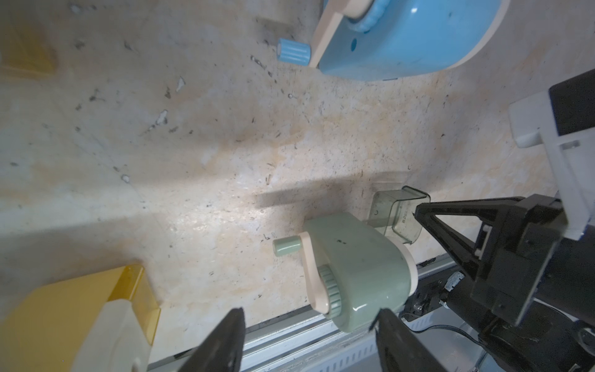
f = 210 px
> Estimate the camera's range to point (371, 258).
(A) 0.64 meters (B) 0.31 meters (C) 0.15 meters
C
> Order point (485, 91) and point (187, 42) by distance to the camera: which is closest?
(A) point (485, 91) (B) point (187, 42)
B
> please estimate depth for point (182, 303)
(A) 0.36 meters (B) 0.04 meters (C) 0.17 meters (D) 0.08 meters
C
